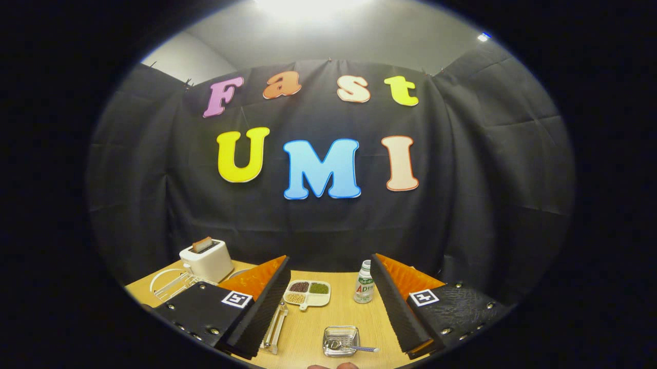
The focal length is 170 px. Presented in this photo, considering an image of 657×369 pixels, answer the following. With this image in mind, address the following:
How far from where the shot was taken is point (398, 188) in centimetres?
73.6

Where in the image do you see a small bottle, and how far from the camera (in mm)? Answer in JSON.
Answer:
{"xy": [364, 282], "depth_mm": 399}

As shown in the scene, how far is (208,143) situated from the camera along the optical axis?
69.4cm

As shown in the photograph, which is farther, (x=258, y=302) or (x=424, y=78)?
(x=424, y=78)

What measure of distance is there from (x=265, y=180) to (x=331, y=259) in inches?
20.62

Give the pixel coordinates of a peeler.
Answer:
[274,328]

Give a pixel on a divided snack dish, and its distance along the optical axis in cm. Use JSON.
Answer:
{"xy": [308, 293], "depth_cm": 46.7}

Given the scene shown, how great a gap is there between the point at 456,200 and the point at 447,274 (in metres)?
0.452

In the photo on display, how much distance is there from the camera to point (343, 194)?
0.741 metres

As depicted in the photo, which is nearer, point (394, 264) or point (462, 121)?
point (394, 264)

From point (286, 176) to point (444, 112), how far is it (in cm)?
94.4

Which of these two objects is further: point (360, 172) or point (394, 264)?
point (360, 172)

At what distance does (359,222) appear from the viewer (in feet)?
2.434

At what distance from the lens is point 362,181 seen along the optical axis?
741mm

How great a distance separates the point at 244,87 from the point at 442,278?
64.94 inches

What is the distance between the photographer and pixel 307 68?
2.355 ft

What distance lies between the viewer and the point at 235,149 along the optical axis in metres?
0.716

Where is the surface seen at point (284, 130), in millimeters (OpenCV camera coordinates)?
(-232, -329, 728)

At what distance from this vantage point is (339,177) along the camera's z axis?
2.427 feet

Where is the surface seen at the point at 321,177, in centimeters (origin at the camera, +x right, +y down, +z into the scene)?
(-5.5, -7.0, 73.8)
